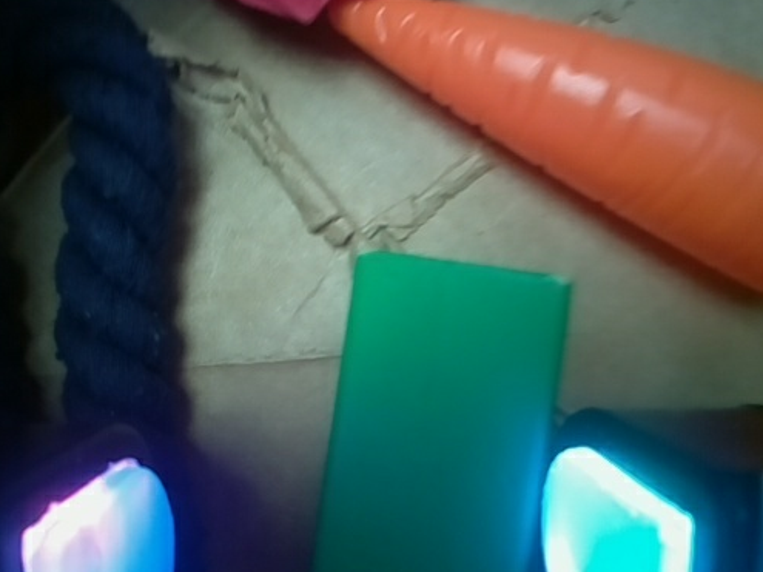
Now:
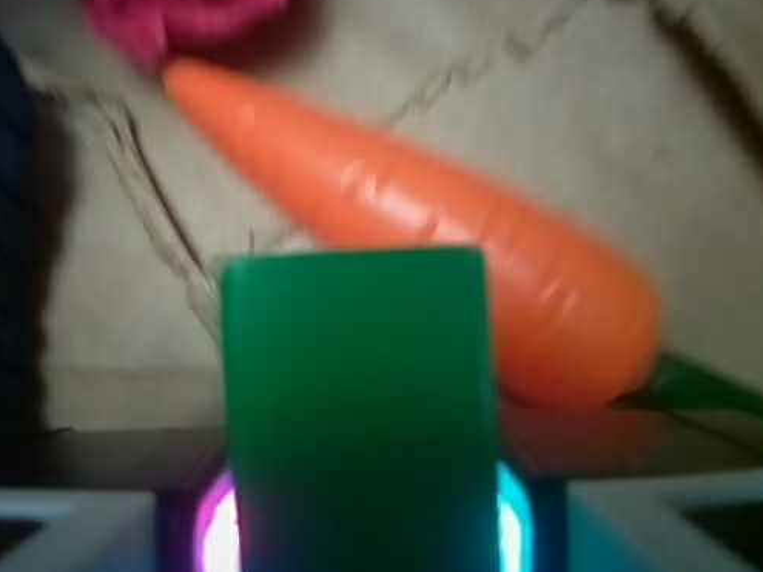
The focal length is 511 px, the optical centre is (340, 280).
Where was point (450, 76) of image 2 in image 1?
[594, 20]
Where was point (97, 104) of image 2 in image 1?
[225, 78]
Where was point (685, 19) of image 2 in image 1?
out of view
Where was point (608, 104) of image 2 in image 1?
[749, 35]
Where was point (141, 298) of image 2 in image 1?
[293, 282]
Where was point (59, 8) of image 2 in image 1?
out of view
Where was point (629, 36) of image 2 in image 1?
out of view
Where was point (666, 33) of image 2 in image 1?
out of view
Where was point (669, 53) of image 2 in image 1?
out of view
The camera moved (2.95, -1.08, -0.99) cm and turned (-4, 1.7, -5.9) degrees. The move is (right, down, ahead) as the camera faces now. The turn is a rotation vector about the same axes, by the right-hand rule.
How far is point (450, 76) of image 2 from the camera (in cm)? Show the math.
In image 1: (594, 20)
Lens distortion: too large to triangulate
Depth by eye ≈ 10.4 cm
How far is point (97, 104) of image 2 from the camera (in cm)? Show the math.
In image 1: (225, 78)
Lens distortion: small
With the camera's turn undone = (225, 78) rotated by (4, -1.7, 5.9) degrees = (229, 22)
Disparity in x = 229 - 97 = 132 px
Pixels from centre = 229 - 340 = -111 px
Depth = (focal length × move right - pixels from centre × move ahead) / disparity = (511 × 2.95 - (-111) × (-0.99)) / 132 = (1507.45 - 109.89) / 132 = 1397.56 / 132 = 10.6 cm
